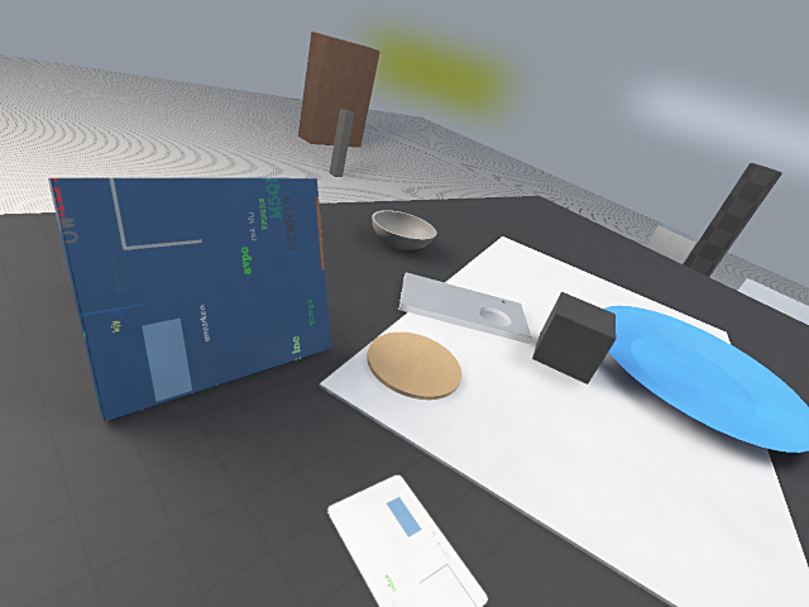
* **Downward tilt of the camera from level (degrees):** 30 deg
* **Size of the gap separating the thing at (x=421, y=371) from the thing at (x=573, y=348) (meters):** 0.090 metres
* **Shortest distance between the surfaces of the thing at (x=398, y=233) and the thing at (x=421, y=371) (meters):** 0.180 metres
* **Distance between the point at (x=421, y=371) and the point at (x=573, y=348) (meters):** 0.156 metres
